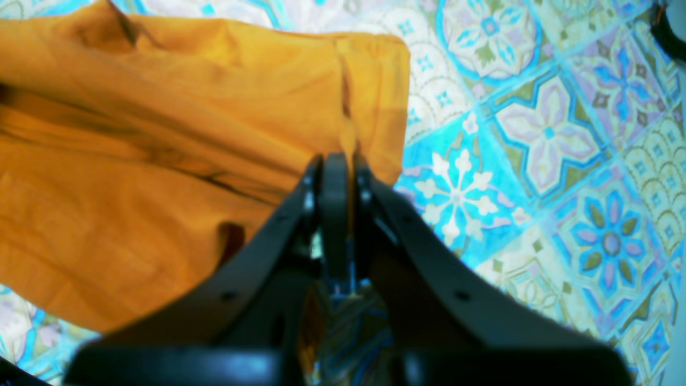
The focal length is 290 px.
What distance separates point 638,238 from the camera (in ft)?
0.716

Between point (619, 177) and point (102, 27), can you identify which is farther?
point (619, 177)

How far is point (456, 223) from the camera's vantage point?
192 mm

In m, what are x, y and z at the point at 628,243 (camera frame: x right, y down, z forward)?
(0.213, 0.037, 0.216)

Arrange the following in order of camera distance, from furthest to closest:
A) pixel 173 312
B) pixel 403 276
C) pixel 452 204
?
pixel 452 204, pixel 403 276, pixel 173 312

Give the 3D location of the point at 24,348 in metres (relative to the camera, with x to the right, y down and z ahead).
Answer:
(-0.154, 0.074, 0.138)

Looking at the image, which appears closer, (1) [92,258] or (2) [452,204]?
(1) [92,258]

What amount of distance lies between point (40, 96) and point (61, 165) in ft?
0.112

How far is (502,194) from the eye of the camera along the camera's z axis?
0.660 feet

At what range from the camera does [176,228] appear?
13.9cm

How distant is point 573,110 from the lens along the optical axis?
0.223m

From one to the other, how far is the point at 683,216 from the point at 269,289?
334mm

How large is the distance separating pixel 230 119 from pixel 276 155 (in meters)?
0.028

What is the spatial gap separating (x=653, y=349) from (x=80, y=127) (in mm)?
386

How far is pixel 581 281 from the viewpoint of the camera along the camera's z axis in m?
0.203

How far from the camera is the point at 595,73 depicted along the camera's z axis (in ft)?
0.765

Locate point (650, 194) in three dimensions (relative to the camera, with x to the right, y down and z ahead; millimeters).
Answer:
(239, 1, 225)

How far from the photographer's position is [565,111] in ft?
0.727

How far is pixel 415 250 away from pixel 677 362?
0.290 m

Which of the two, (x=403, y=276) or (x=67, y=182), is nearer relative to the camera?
(x=403, y=276)

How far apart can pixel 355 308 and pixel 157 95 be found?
0.151m

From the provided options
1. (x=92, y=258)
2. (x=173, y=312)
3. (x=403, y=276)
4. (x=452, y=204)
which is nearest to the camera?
(x=173, y=312)

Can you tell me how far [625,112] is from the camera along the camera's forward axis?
0.764ft
